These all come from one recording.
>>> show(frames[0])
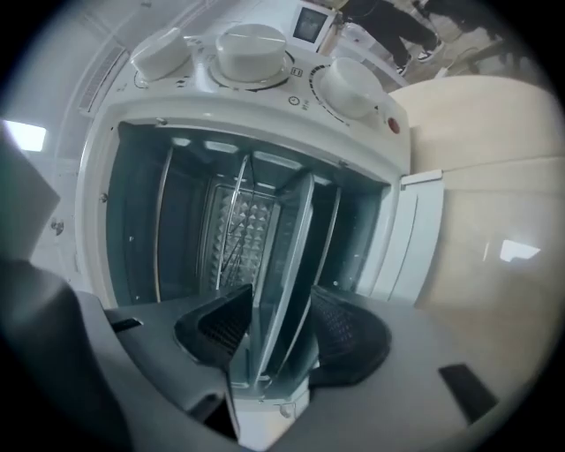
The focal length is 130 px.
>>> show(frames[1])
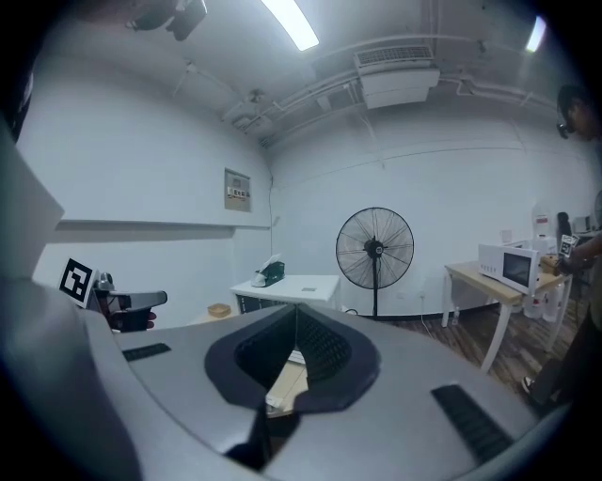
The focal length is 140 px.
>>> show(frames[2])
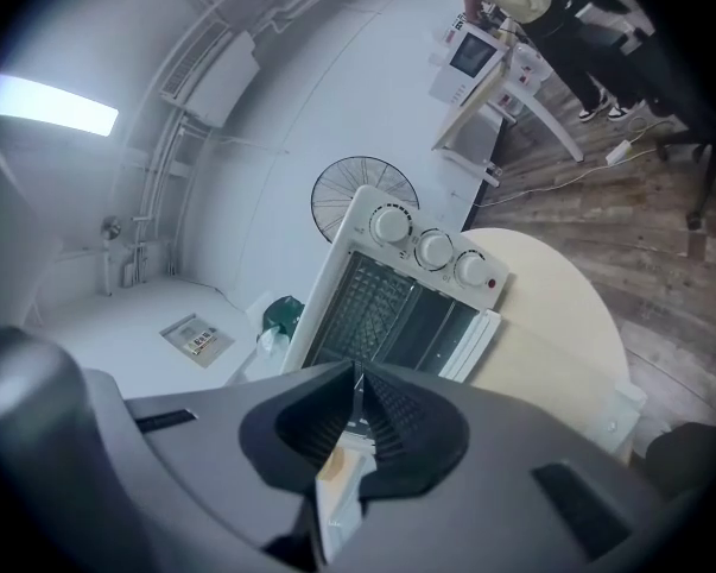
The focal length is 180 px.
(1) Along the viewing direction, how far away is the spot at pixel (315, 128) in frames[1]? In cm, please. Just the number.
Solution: 200.9
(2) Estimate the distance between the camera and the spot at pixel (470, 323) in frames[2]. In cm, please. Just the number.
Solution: 25.7
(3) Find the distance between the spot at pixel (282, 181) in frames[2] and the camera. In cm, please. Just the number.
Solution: 157.6
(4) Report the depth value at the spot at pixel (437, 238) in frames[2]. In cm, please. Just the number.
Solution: 19.9
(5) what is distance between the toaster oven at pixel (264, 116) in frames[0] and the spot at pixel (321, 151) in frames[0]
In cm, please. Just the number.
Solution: 3.9
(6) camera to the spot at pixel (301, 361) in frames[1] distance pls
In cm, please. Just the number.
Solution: 40.8
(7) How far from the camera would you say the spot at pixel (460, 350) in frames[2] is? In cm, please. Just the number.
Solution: 25.8
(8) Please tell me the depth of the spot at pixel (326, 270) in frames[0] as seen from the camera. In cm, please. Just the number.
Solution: 14.8
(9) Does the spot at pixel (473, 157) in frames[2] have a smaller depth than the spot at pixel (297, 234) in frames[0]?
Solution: No.
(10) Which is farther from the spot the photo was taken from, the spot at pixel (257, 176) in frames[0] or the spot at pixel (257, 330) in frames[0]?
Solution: spot at pixel (257, 330) in frames[0]
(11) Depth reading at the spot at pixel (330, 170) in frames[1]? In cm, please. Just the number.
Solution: 193.9
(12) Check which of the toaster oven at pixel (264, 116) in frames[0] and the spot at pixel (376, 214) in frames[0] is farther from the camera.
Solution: spot at pixel (376, 214) in frames[0]
